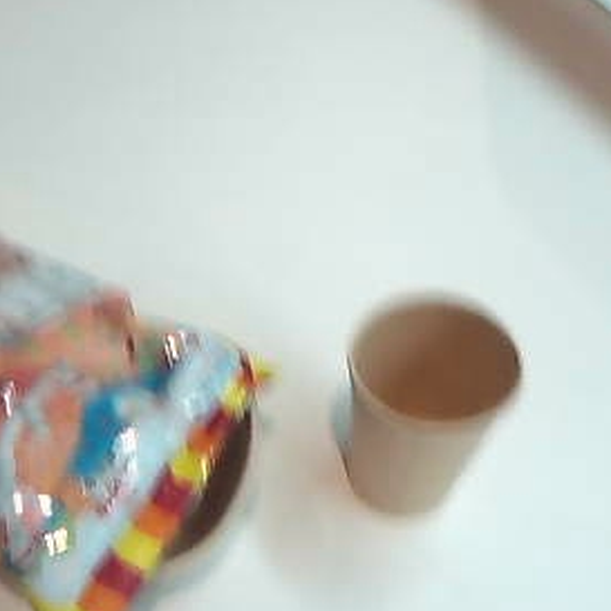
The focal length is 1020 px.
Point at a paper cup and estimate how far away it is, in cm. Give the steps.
Location: (435, 368)
Endpoints: (354, 487), (472, 308)
Span in the image = √((472 − 354)² + (487 − 308)²) = 214 px
Real span ≈ 10.1 cm
Depth = focal length × real span ÷ span in the image = 1020 × 10.1 ÷ 214 = 48.1 cm
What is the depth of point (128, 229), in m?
0.58
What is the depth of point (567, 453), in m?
0.52
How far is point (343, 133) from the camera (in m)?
0.67
